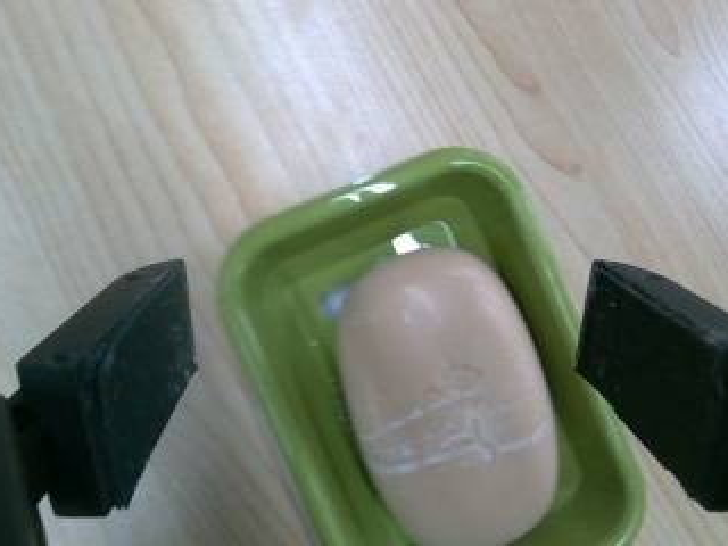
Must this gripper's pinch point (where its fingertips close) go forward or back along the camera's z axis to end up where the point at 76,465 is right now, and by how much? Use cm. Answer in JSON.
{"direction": "back", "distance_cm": 4.7}

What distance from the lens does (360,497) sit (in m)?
0.156

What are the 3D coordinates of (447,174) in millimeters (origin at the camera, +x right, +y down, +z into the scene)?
(24, -28, 141)

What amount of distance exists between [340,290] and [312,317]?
13 millimetres

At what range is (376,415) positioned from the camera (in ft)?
0.444

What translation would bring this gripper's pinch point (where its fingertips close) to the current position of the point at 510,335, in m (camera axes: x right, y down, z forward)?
(0.032, 0.010, 0.021)

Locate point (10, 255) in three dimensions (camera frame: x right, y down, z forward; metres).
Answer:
(-0.115, -0.006, 0.158)

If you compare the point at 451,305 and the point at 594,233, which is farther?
the point at 594,233

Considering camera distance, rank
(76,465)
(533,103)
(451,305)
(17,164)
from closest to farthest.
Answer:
(76,465), (451,305), (17,164), (533,103)

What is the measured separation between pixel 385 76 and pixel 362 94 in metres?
0.011

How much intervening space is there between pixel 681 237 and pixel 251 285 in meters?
0.158

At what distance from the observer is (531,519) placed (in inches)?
5.37

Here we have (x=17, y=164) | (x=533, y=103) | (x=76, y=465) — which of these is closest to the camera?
(x=76, y=465)

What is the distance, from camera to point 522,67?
0.180 metres

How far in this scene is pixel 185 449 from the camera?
16.2cm

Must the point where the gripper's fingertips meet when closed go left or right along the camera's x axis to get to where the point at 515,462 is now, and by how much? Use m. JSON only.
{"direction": "right", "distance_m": 0.033}

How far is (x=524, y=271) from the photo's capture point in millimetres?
149

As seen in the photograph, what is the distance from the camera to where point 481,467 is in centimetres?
13.2

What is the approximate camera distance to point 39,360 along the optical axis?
0.063 meters

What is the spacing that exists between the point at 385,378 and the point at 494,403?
30 millimetres

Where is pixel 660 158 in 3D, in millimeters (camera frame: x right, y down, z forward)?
(111, -43, 185)

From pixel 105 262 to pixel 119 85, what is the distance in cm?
5.9

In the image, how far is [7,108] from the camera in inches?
6.26

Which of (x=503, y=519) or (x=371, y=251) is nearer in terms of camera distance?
(x=503, y=519)

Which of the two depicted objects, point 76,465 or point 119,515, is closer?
point 76,465

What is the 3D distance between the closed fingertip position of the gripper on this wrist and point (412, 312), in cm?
2.1

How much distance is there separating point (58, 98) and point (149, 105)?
0.096 ft
